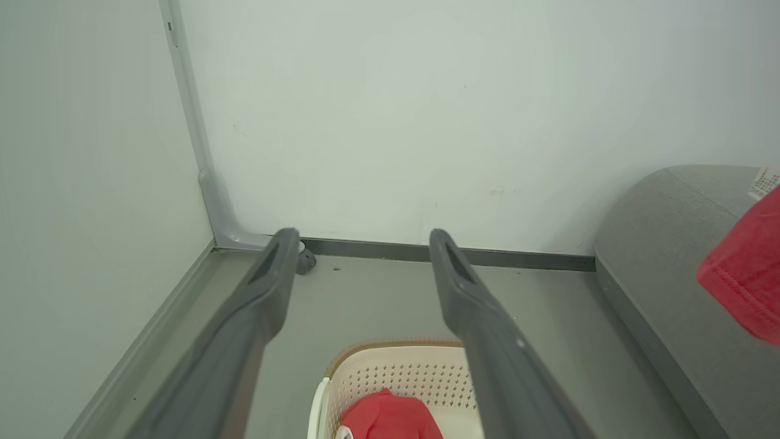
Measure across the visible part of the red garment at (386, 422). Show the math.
Actual size: about 13.5 cm
Endpoints: (341, 422), (435, 422)
Apparent size = 435 - 341 = 94 px
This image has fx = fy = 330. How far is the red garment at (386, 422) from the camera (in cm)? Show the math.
Depth = focal length * actual size / apparent size = 330 * 13.5 / 94 = 47.4 cm
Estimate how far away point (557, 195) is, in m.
0.698
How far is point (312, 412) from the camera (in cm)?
36.0
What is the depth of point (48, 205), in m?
0.363
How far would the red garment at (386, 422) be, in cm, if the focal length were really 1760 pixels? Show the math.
Depth = focal length * actual size / apparent size = 1760 * 13.5 / 94 = 252.8 cm
